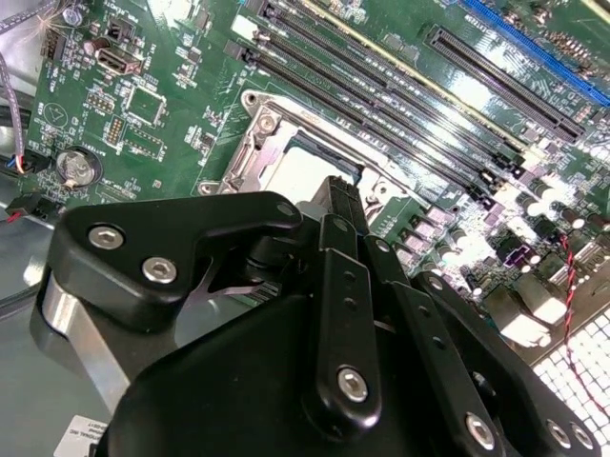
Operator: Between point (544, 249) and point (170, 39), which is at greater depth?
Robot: point (544, 249)
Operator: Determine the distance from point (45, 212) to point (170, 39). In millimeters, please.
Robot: about 124 millimetres
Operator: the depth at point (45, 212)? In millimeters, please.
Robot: about 215 millimetres
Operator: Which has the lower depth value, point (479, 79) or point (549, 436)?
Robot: point (549, 436)
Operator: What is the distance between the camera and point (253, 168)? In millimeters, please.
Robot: about 197 millimetres
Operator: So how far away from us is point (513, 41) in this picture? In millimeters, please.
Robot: about 169 millimetres
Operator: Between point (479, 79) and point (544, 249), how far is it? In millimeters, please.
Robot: about 112 millimetres
